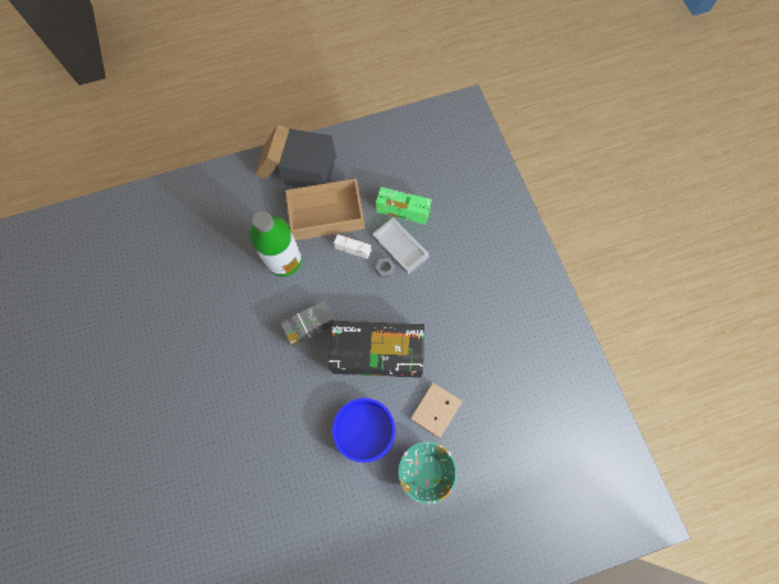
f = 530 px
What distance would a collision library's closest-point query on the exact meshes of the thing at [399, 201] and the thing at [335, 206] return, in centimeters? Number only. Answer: 2.8
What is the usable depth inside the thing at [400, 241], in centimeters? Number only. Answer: 1.2
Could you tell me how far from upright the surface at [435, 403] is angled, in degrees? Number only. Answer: 89
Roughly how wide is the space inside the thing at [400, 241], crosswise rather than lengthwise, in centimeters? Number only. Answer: 4.1
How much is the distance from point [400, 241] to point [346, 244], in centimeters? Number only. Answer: 10.4
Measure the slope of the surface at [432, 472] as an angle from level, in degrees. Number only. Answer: 1
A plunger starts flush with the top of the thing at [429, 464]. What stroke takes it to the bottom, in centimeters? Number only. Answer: 4.0
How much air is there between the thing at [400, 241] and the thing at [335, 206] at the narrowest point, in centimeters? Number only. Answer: 2.4
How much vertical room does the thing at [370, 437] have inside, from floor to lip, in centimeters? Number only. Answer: 3.4
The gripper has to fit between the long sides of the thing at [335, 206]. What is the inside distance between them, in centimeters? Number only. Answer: 7.9
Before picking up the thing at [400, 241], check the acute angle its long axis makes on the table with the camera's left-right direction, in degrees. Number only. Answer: 49
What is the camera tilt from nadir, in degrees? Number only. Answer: 19
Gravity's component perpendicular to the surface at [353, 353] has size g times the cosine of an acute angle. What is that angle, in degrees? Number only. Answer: 0
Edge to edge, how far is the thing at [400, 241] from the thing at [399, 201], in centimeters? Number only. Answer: 1.0
